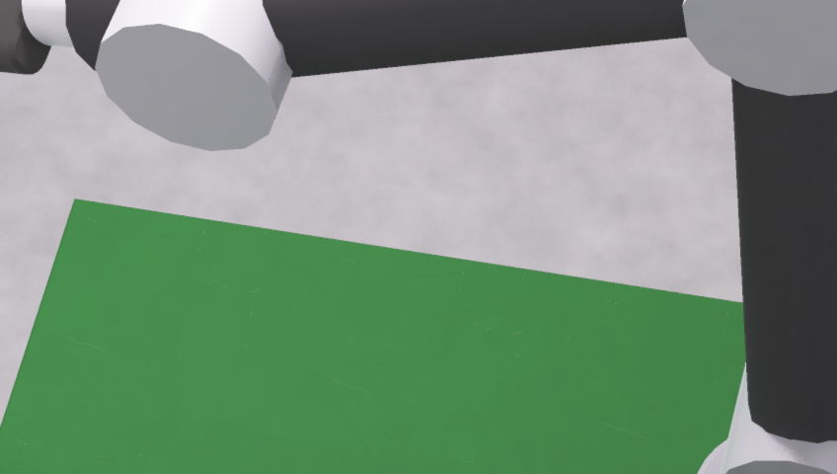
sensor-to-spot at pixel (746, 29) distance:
1.08m
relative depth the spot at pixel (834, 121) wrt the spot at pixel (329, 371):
-0.42m
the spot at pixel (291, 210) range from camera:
2.49m
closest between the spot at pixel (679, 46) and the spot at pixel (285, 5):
The spot at pixel (285, 5)
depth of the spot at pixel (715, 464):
1.49m
